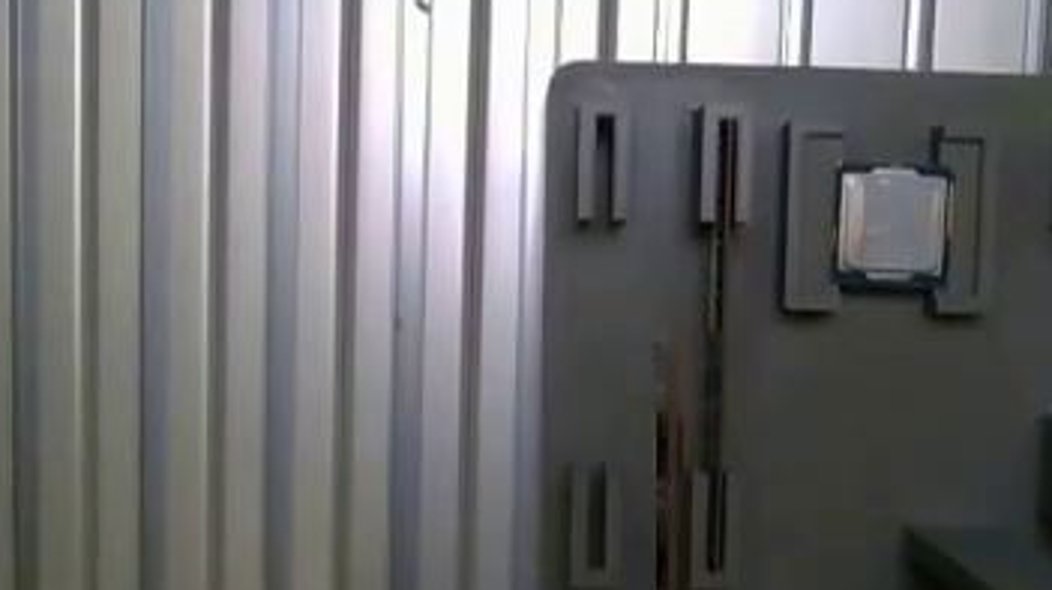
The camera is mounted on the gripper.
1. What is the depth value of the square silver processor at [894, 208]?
35.5 cm
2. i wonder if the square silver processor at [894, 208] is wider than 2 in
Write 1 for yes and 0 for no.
0
